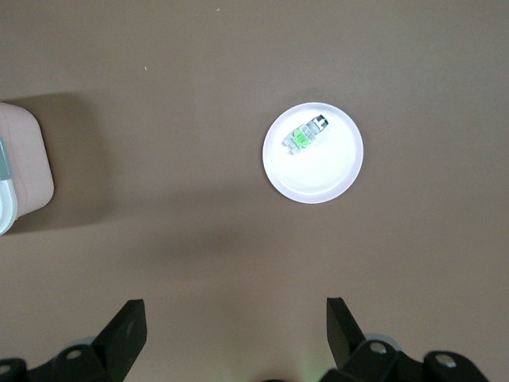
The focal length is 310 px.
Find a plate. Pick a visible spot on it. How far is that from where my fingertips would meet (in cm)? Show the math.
Where the fingertips would meet: pixel (236, 304), depth ≈ 16.4 cm
Plate: pixel (316, 174), depth ≈ 58.8 cm
Forward = object depth − fingertip depth = 58.8 − 16.4 = 42.4 cm
Right of the fingertips ≈ 12.6 cm
Down from the fingertips ≈ -9.3 cm
Distance = √(forward² + right² + down²) = √(42.4² + 12.6² + (-9.3)²) = 45.2 cm
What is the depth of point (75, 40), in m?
0.556
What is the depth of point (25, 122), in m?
0.542
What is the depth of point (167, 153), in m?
0.589
